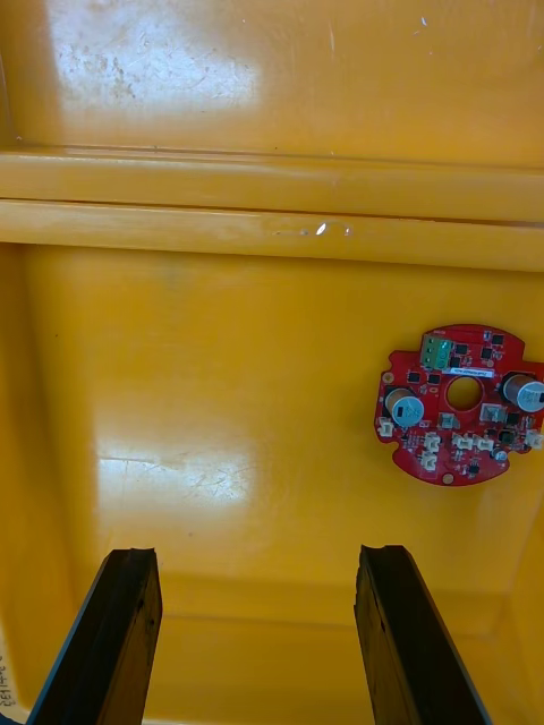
Say which is more distant from the camera: the spot at pixel (x=44, y=606) or the spot at pixel (x=294, y=18). Reply in plain English.

The spot at pixel (x=44, y=606) is further.

Say which is more distant from the camera: the spot at pixel (x=478, y=125) or the spot at pixel (x=521, y=228). Reply in plain English.

The spot at pixel (x=478, y=125) is further.

Say which is more distant from the camera: the spot at pixel (x=260, y=651) or the spot at pixel (x=450, y=459). Reply in plain English.

The spot at pixel (x=260, y=651) is further.

How far does the camera sit from the spot at pixel (x=372, y=272), in centimetres? Reply in plain English.

22.5 cm or so.

